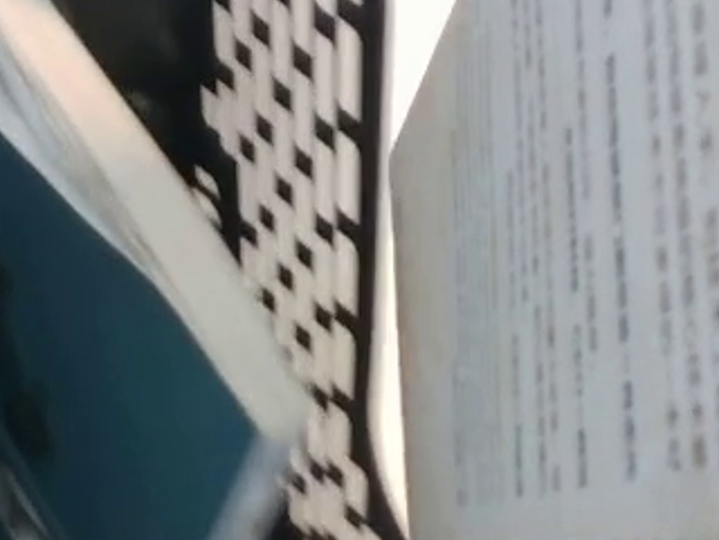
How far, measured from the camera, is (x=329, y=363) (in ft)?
1.473

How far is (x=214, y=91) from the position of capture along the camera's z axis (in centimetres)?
45.7

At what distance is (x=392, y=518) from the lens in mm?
444

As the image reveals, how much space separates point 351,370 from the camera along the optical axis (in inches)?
17.30

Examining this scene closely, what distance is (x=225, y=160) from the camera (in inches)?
18.31
